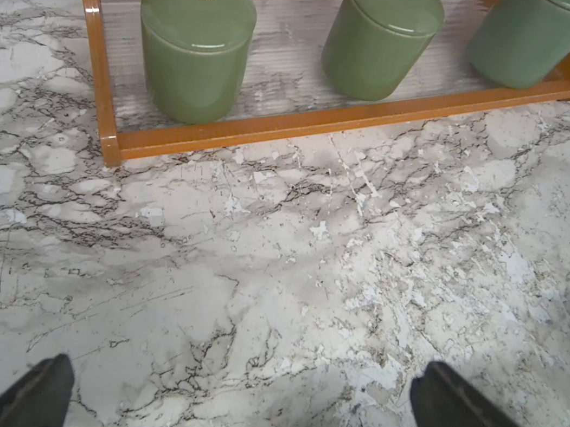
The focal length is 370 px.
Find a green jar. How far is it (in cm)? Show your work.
Pixel: (196, 8)
Edges: (142, 47), (250, 41)
Apparent span = √((250 - 142)² + (47 - 41)²) = 108 px
True span ≈ 6.9 cm
Distance = focal length × true span / apparent span = 370 × 6.9 / 108 = 23.6 cm
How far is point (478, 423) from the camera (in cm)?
7.1
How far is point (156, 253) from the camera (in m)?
0.25
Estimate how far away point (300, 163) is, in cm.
30.4
